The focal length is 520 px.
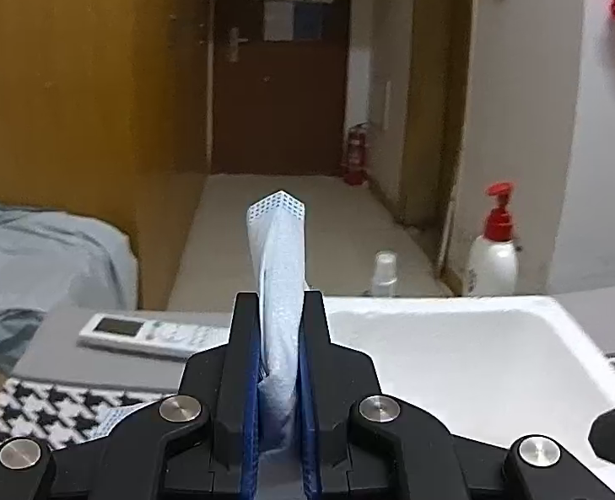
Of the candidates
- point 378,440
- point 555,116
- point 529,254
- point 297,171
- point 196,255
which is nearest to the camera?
point 378,440

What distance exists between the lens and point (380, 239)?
2921 mm

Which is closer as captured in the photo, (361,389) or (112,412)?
(361,389)

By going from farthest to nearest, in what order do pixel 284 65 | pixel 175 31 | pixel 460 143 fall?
pixel 284 65, pixel 460 143, pixel 175 31

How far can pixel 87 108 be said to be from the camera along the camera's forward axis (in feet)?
4.30

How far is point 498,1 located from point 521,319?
6.067 feet

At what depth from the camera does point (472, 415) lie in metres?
0.34

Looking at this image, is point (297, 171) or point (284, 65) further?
point (297, 171)

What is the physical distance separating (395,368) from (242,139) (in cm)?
374.7

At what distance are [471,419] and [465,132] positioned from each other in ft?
6.63

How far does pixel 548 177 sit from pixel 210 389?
65.52 inches

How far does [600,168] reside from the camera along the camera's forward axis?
1423 mm

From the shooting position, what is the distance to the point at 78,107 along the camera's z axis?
130.7 cm

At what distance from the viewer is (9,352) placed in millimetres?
993

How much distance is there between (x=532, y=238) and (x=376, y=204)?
1.88 meters

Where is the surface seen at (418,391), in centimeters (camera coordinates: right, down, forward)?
(7.4, 9.5, 33.1)

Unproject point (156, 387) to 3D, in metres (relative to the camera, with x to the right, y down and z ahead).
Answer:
(-0.140, 0.134, 0.469)

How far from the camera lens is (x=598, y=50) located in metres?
1.28

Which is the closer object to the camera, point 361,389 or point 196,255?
point 361,389

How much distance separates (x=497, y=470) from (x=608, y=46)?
1.61 m

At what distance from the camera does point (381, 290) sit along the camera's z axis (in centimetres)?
48.2

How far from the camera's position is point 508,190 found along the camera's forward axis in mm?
445

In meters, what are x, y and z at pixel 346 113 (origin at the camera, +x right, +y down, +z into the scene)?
(0.307, -1.050, 3.920)
